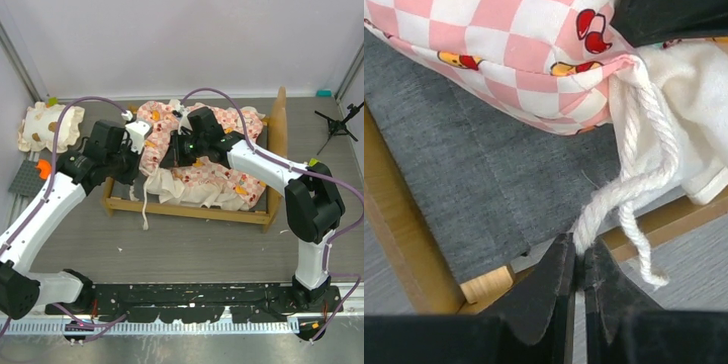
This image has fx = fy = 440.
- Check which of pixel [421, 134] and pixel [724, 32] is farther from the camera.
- pixel [421, 134]
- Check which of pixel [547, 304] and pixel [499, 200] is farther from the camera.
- pixel [499, 200]
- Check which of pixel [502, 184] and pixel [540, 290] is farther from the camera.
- pixel [502, 184]
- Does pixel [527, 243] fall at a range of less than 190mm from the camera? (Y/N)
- N
